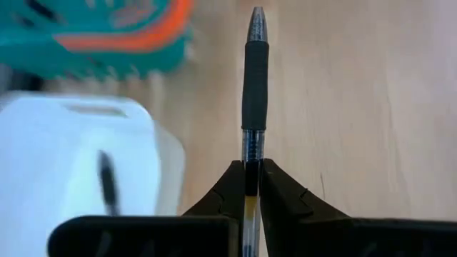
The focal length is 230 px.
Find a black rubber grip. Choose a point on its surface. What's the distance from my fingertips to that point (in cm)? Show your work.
Where the fingertips would meet: at (251, 171), depth: about 11.0 cm
Black rubber grip: at (255, 48), depth: about 9.0 cm
Forward = object depth - fingertip depth = 9.0 - 11.0 = -2.0 cm
Right of the fingertips: about 0.0 cm
Down from the fingertips: about -5.1 cm
Distance = sqrt(forward^2 + right^2 + down^2) = sqrt((-2.0)^2 + 0.0^2 + (-5.1)^2) = 5.5 cm
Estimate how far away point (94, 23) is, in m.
0.157
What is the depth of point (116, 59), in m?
0.203
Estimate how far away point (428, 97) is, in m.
0.202
